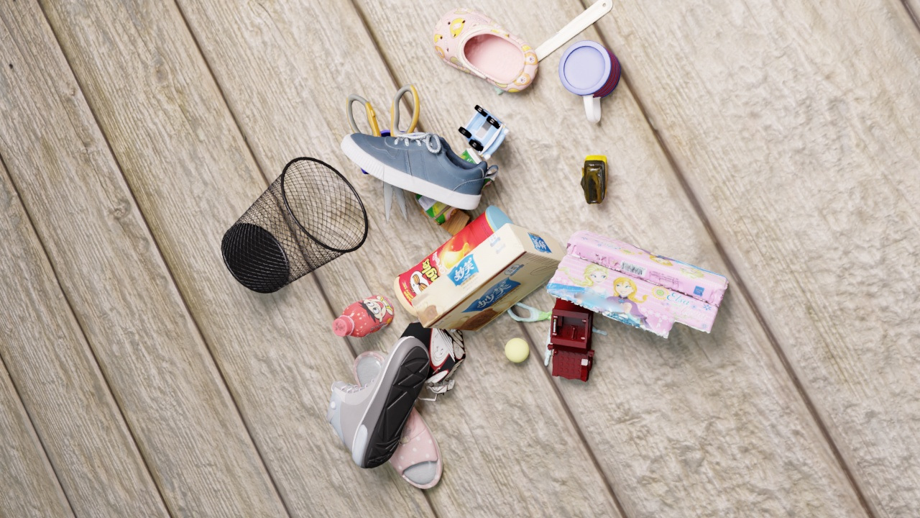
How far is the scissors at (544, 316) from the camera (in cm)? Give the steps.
Edge pixels: (516, 303), (606, 335)
Actual size parallel to the image plane ≈ 15.5 cm
Size in pixels = sqrt((606 - 516)^2 + (335 - 303)^2) = 96 px
Focal length ≈ 660 px
Distance = focal length * actual size / size in pixels = 660 * 15.5 / 96 = 106.6 cm
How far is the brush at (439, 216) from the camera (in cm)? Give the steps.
Edge pixels: (415, 198), (470, 218)
Actual size parallel to the image plane ≈ 10.0 cm
Size in pixels = sqrt((470 - 415)^2 + (218 - 198)^2) = 59 px
Distance = focal length * actual size / size in pixels = 660 * 10.0 / 59 = 111.9 cm
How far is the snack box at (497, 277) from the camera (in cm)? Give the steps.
Edge pixels: (432, 327), (547, 235)
Actual size parallel to the image plane ≈ 23.0 cm
Size in pixels = sqrt((547 - 432)^2 + (327 - 235)^2) = 147 px
Distance = focal length * actual size / size in pixels = 660 * 23.0 / 147 = 103.3 cm
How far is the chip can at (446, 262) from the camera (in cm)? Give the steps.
Edge pixels: (399, 302), (498, 207)
Actual size parallel to the image plane ≈ 22.6 cm
Size in pixels = sqrt((498 - 399)^2 + (302 - 207)^2) = 137 px
Distance = focal length * actual size / size in pixels = 660 * 22.6 / 137 = 108.9 cm
